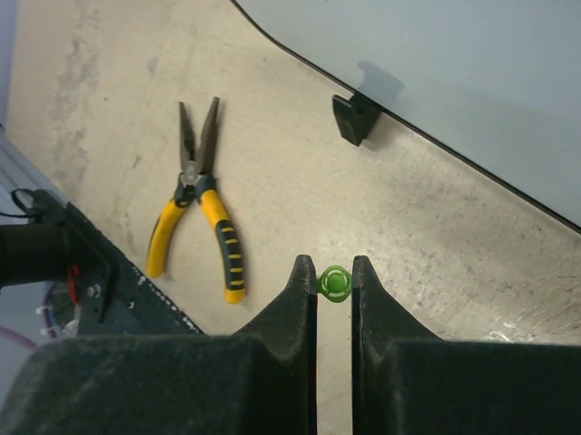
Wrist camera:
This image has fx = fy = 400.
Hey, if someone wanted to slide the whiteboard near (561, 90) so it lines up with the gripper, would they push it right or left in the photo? Left
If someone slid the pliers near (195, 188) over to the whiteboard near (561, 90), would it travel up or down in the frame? Up
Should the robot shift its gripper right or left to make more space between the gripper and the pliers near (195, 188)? Right
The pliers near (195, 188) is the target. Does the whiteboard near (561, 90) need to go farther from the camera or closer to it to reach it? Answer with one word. Farther
